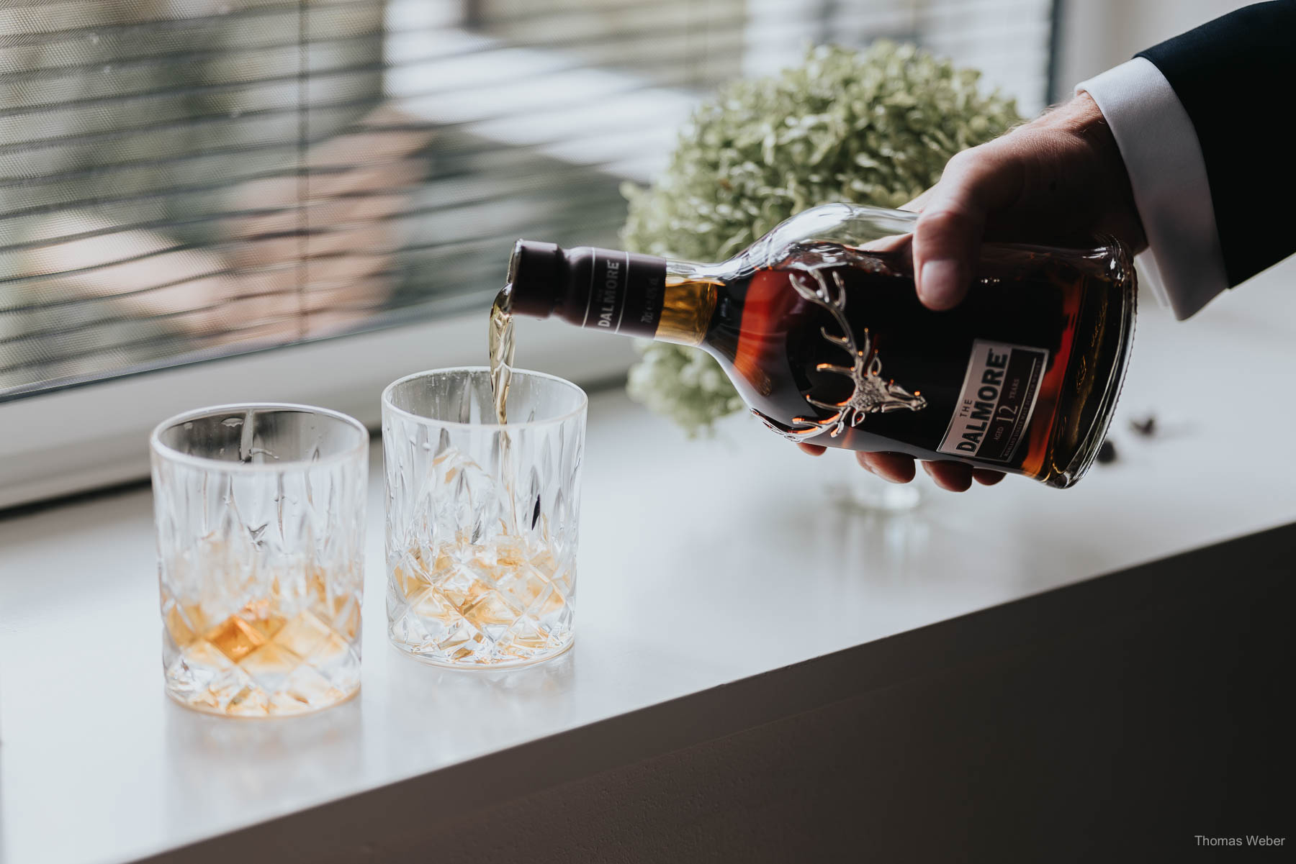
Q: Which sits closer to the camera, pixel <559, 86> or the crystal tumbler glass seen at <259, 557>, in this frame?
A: The crystal tumbler glass seen at <259, 557>.
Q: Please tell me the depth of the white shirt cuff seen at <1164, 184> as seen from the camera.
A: ~876 mm.
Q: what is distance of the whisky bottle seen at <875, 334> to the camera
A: ~758 mm.
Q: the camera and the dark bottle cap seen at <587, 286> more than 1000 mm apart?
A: No.
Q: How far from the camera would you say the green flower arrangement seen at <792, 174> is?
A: ~900 mm.
